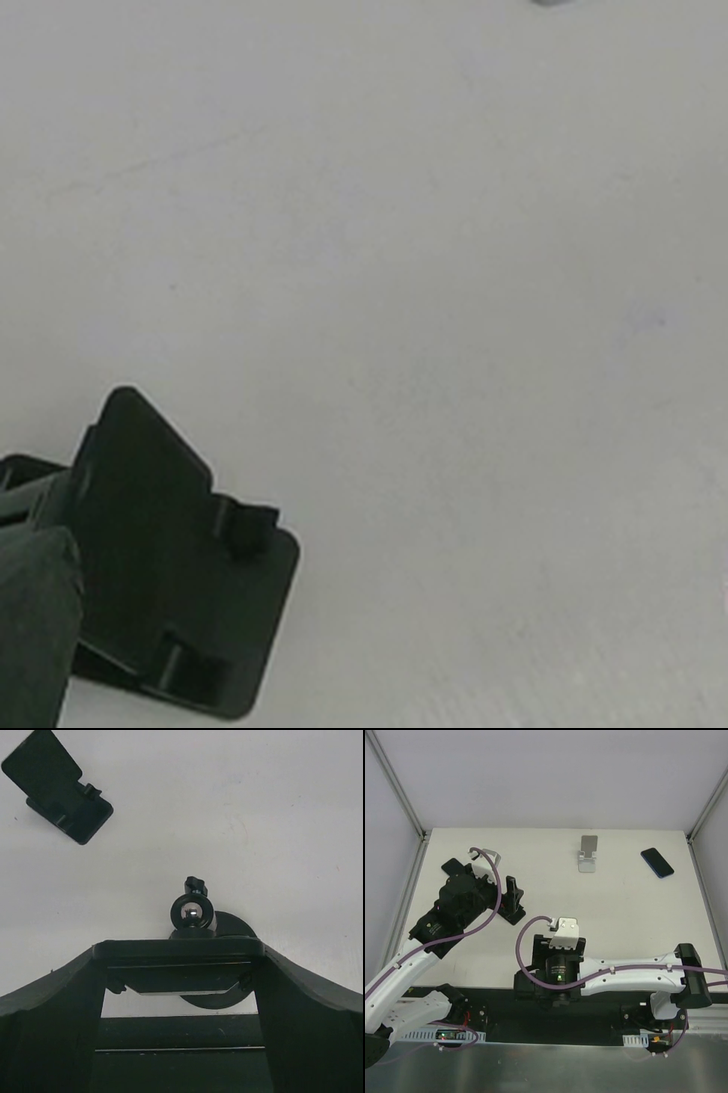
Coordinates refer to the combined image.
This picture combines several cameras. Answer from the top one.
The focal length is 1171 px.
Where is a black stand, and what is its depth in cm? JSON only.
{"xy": [159, 568], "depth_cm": 35.1}
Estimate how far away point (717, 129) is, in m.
0.520
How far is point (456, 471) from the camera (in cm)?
44.7
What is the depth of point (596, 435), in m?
0.459
